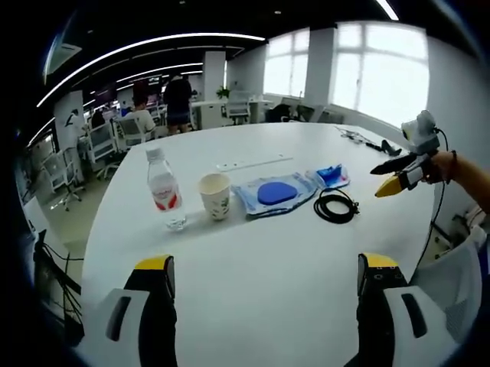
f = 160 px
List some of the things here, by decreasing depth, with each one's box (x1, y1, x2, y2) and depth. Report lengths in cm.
- green potted plant: [216, 86, 230, 99]; 303.0 cm
- office chair: [226, 90, 250, 125]; 297.0 cm
- office chair: [119, 118, 155, 150]; 163.1 cm
- small blue plastic packet: [305, 164, 350, 190]; 48.6 cm
- blue wet wipes pack: [231, 173, 317, 219]; 43.3 cm
- coiled black cable: [313, 189, 360, 224]; 38.4 cm
- white paper cup: [198, 174, 230, 220]; 34.0 cm
- clear plastic water bottle: [146, 148, 186, 231]; 23.5 cm

